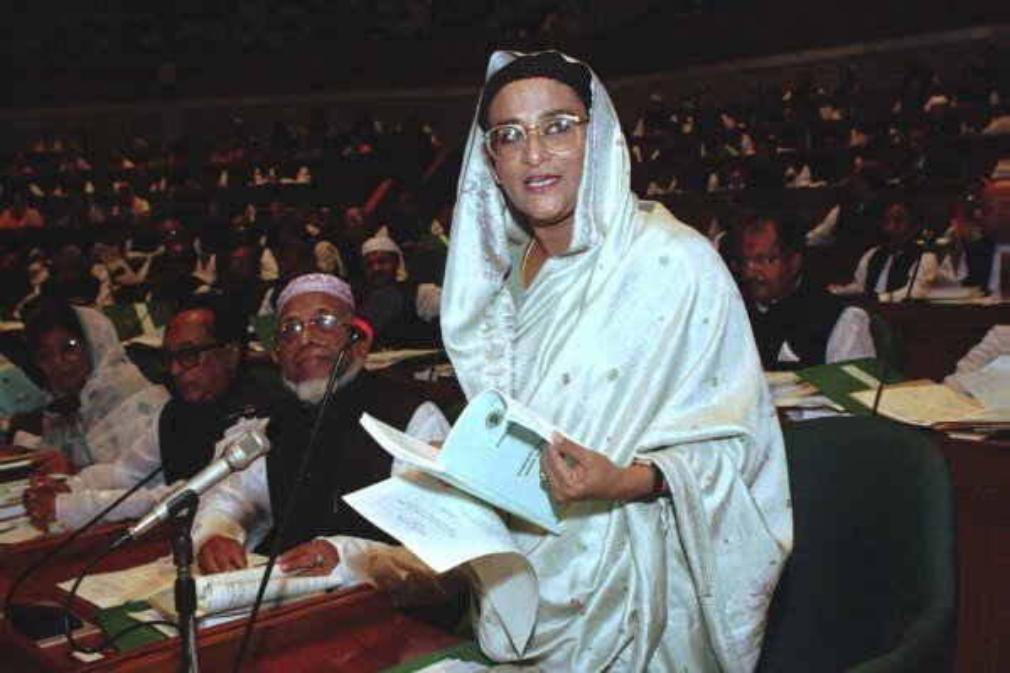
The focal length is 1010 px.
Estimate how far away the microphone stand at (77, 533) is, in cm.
154.9
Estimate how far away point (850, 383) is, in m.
2.463
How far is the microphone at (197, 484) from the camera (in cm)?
120.1
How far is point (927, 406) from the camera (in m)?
2.338
